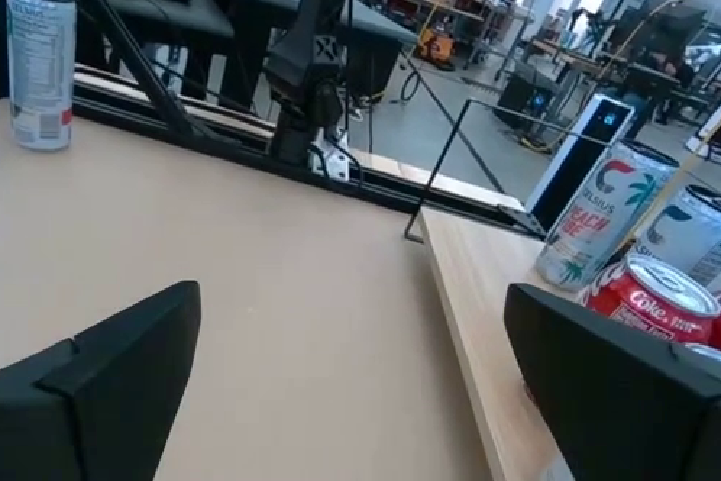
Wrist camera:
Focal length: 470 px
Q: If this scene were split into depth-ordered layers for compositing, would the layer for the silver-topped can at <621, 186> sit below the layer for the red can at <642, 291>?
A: yes
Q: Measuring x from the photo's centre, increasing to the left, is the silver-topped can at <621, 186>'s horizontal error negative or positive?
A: negative
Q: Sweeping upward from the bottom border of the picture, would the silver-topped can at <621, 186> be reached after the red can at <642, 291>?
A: yes
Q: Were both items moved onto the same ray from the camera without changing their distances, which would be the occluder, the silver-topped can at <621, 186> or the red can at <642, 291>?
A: the red can
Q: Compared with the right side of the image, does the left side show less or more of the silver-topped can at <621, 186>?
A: less
